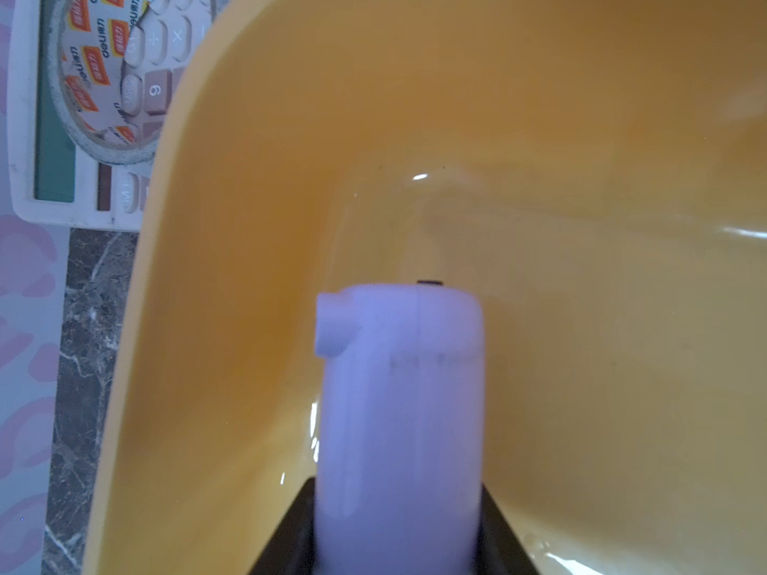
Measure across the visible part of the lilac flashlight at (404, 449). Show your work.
Real size ≈ 3.3 cm
Edge pixels: (318, 449), (482, 450)
Size in the image = √((482 - 318)² + (450 - 449)²) = 164 px
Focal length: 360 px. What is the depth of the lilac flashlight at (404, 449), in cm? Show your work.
Distance = focal length · real size / size in the image = 360 · 3.3 / 164 = 7.2 cm
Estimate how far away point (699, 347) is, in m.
0.097
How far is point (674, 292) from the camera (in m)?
0.100
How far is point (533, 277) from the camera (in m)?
0.115
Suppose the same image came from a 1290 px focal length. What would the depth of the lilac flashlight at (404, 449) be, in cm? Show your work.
Distance = focal length · real size / size in the image = 1290 · 3.3 / 164 = 26.0 cm
